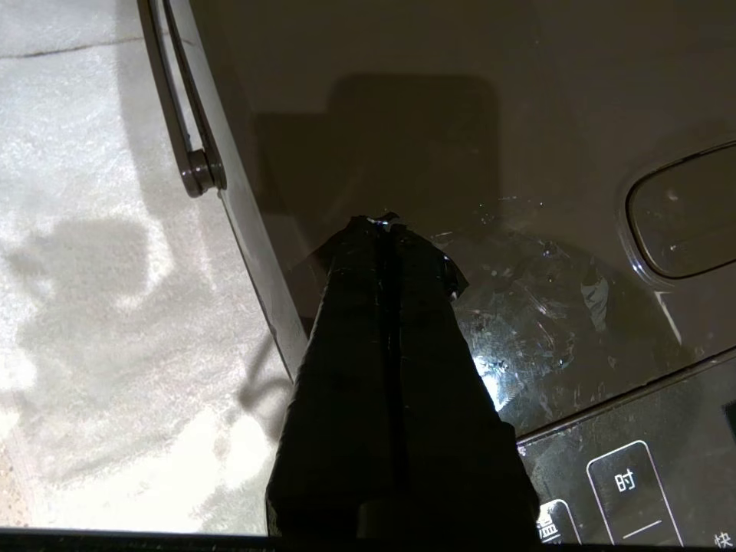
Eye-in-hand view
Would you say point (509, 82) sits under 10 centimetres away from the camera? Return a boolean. false
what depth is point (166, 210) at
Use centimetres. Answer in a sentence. From the lens, point (166, 210) is about 33.8 centimetres away.
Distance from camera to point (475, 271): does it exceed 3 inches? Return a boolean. true
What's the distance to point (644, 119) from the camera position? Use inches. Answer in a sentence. From where the picture was taken, point (644, 119) is about 7.4 inches away.
